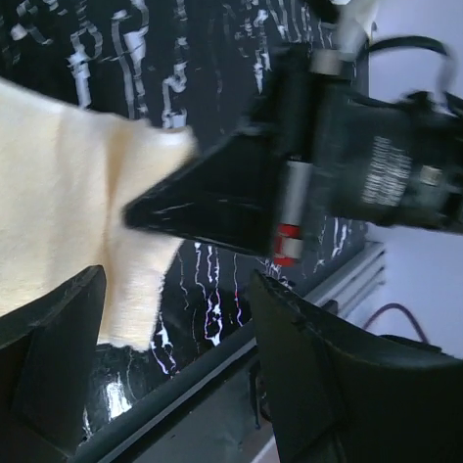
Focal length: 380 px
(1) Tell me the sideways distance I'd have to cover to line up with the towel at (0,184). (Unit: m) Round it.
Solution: That's 0.10 m left.
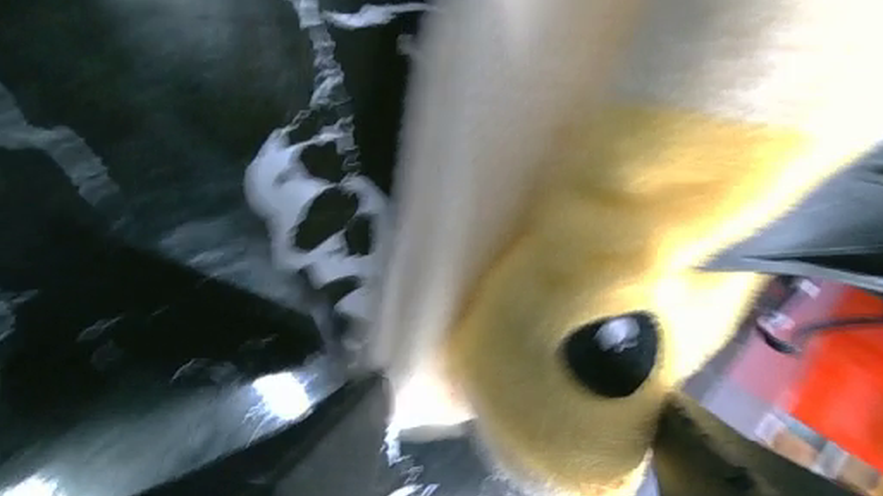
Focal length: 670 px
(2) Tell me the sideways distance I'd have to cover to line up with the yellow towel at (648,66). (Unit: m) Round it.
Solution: That's 0.02 m right.
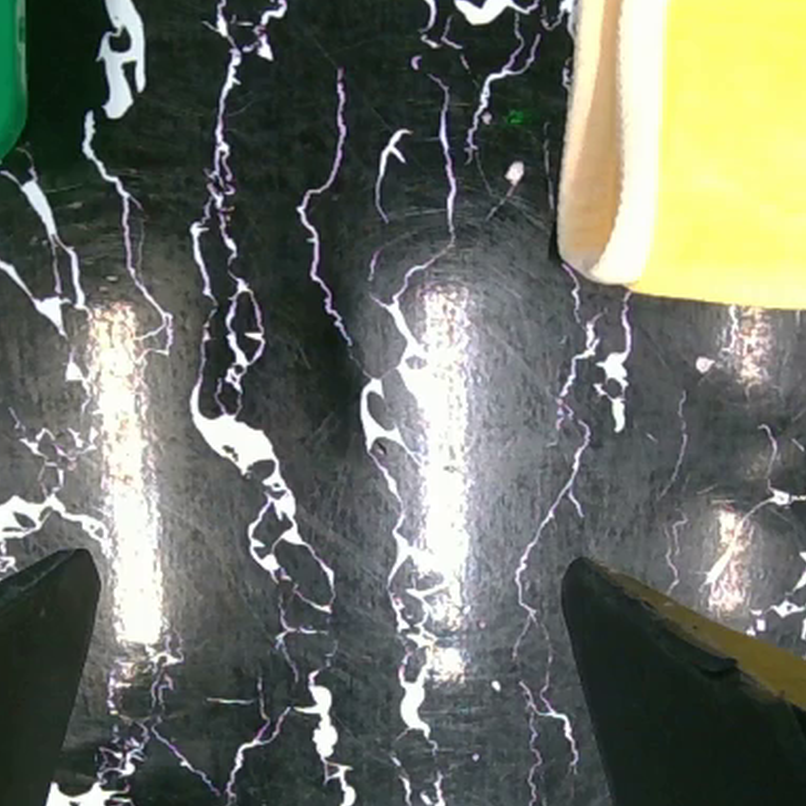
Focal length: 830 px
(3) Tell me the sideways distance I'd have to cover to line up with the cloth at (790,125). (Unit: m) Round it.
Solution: That's 0.14 m right.
